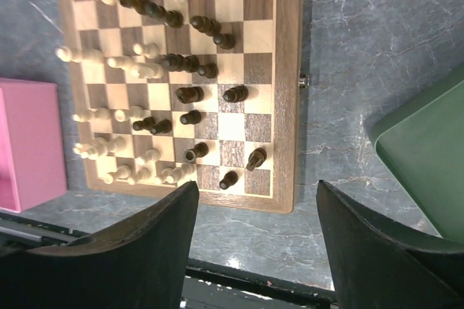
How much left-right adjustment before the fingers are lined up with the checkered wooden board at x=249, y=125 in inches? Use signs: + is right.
-0.4
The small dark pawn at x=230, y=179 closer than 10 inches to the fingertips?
yep
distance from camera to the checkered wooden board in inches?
11.9
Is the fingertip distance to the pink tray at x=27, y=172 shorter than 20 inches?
yep
